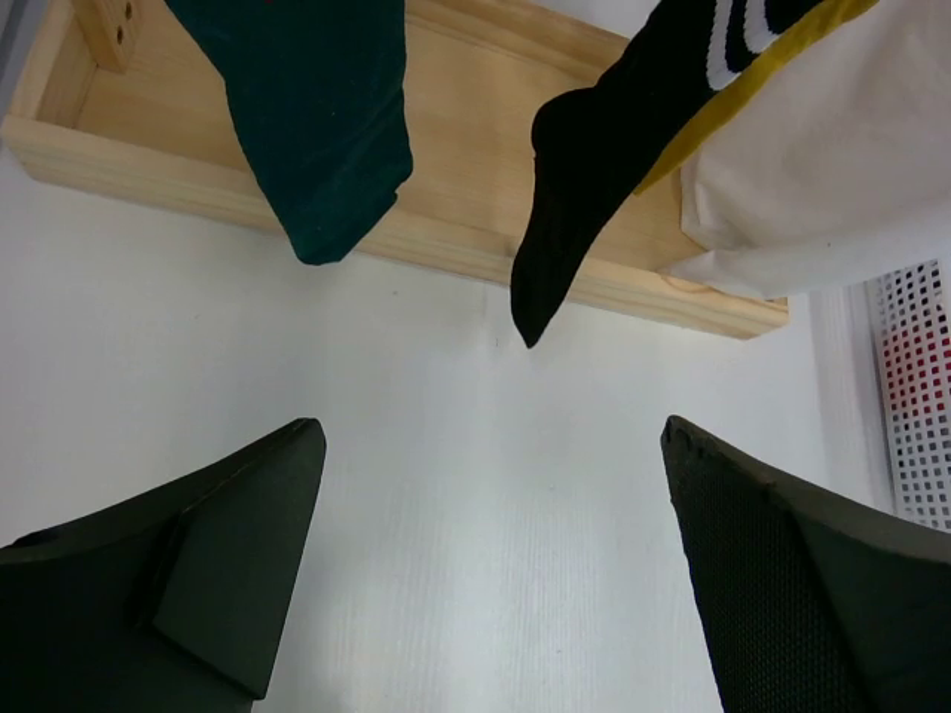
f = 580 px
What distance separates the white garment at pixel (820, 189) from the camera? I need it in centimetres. 42.0 cm
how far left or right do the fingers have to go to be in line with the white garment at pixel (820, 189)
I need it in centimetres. 24.3 cm to the right
